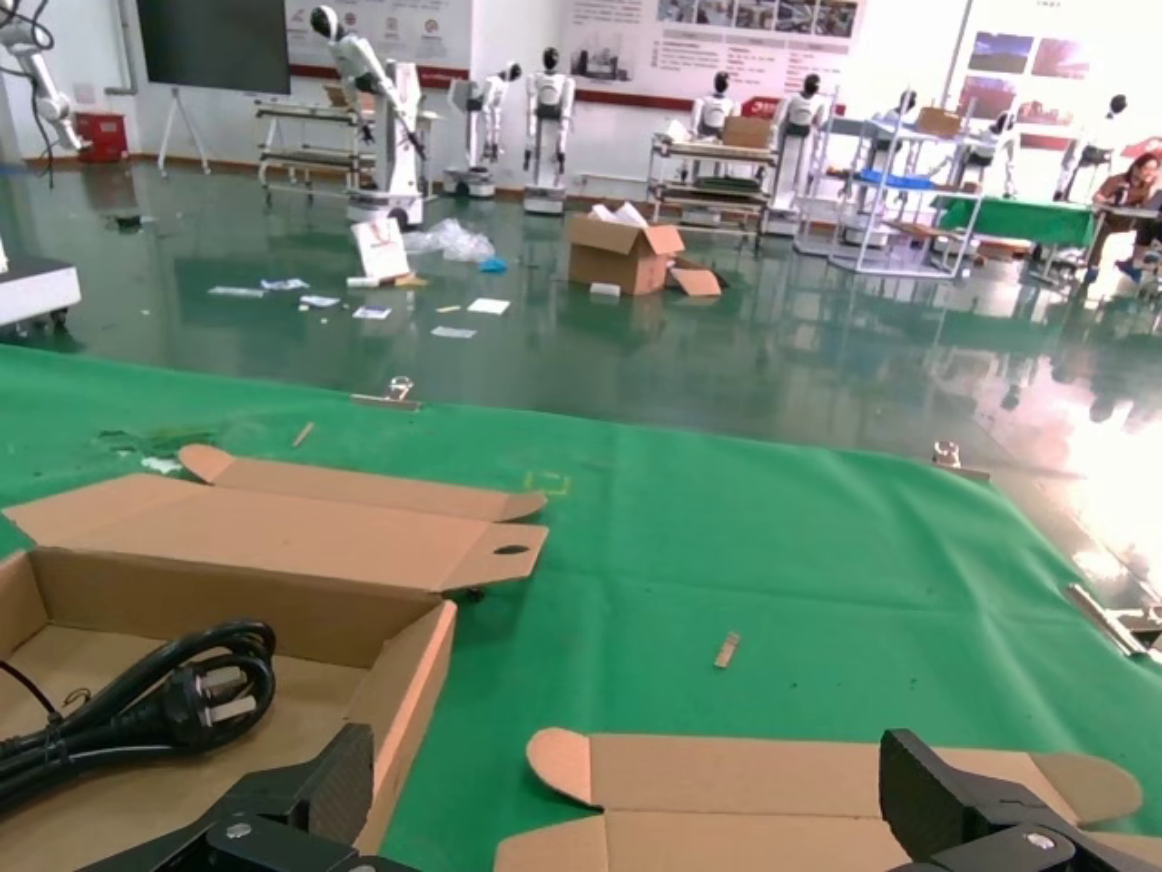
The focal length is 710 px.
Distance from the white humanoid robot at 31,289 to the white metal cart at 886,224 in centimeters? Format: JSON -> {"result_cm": 527}
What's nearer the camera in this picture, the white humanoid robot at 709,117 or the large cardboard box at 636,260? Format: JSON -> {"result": "large cardboard box"}
